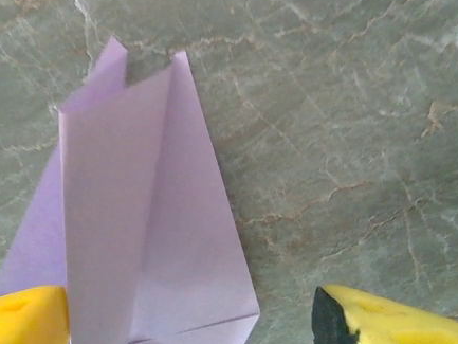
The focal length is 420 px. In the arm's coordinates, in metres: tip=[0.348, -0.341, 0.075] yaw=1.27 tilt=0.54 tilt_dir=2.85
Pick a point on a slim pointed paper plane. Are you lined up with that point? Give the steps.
Slim pointed paper plane: pixel (128, 227)
Where the gripper would land: (187, 263)
Offset right in the image ≈ -0.020 m
Offset up in the image ≈ 0.014 m
Image right, in the arm's axes = (cos(yaw), sin(yaw)) = (cos(1.27), sin(1.27)) = (0.296, 0.955)
Image up, in the arm's axes = (-sin(yaw), cos(yaw)) = (-0.955, 0.296)
Move = offset right × image right + offset up × image up = -0.020 × (0.296, 0.955) + 0.014 × (-0.955, 0.296) = (-0.019, -0.015) m
New position = tip + move = (0.348, -0.341) + (-0.019, -0.015) = (0.329, -0.356) m
Length of the move = √((-0.019)² + (-0.015)²) = 0.024 m
Lined up (within 0.02 m)? 0.024 ≥ 0.02, so no
